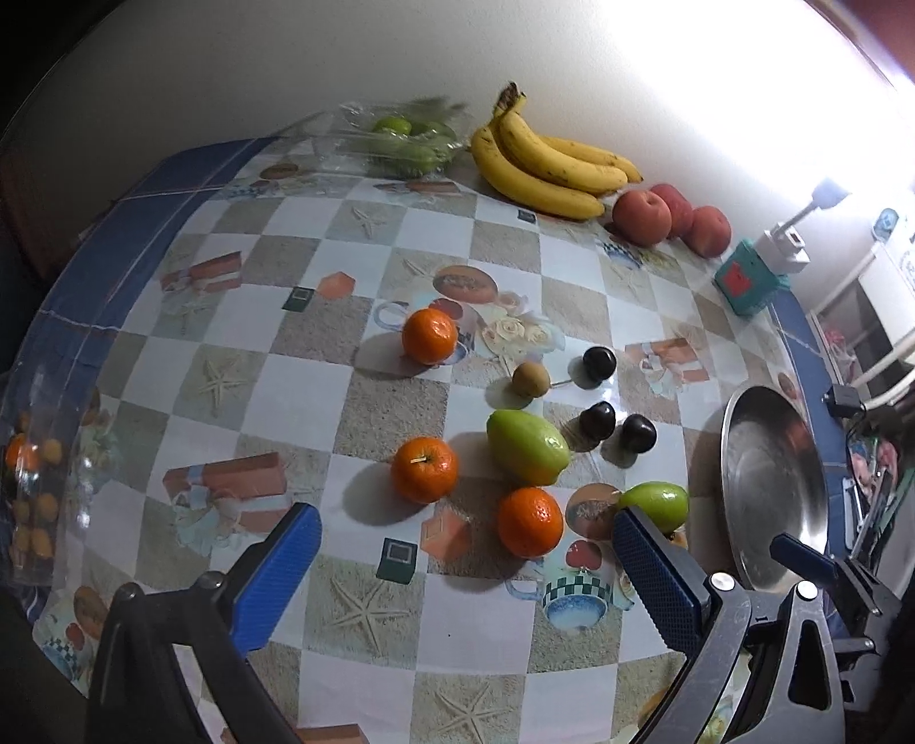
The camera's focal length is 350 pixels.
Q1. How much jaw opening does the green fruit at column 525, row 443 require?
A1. For the green fruit at column 525, row 443, the width is 3.7 centimetres.

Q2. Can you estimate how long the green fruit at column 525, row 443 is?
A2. The longest visible dimension of the green fruit at column 525, row 443 is 5.2 centimetres.

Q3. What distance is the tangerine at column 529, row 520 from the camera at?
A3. Seen from the camera, the tangerine at column 529, row 520 lies at a depth of 17.3 centimetres.

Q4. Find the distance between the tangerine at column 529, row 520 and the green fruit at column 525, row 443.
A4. The Euclidean distance from the tangerine at column 529, row 520 to the green fruit at column 525, row 443 measures 4.3 centimetres.

